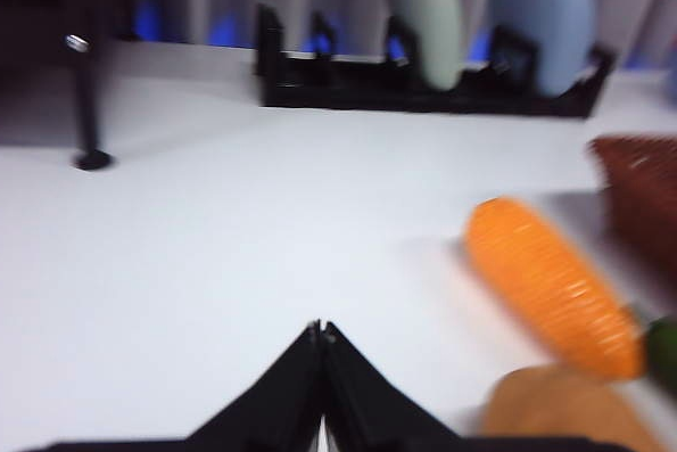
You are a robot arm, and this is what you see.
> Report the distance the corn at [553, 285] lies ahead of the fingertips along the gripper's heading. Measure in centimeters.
14.1 cm.
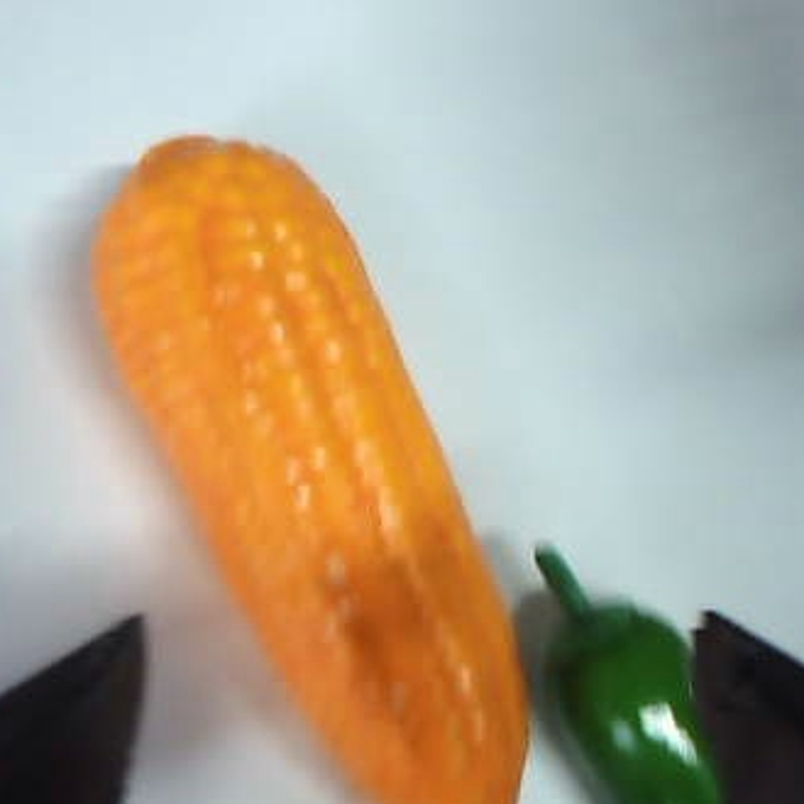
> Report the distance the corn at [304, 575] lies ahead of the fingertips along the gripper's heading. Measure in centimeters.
5.4 cm.
